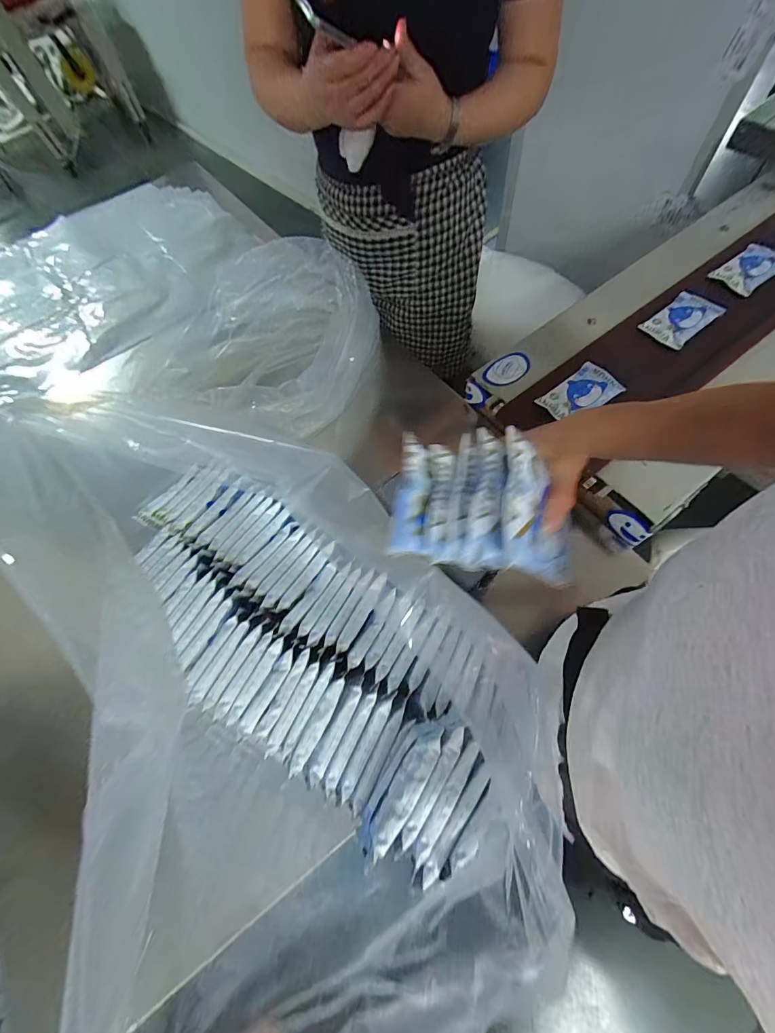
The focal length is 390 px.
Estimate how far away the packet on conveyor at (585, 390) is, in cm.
69.9
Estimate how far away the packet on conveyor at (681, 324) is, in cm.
75.9
